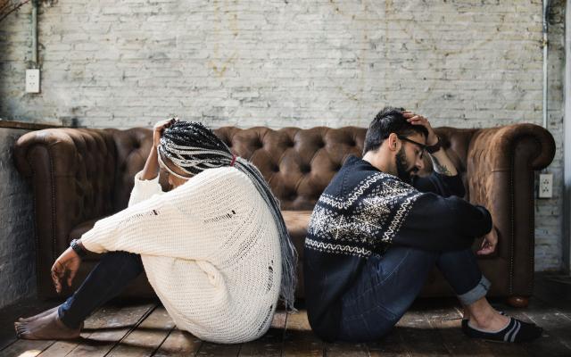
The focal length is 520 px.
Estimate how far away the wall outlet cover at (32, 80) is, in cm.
324.6
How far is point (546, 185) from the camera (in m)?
3.166
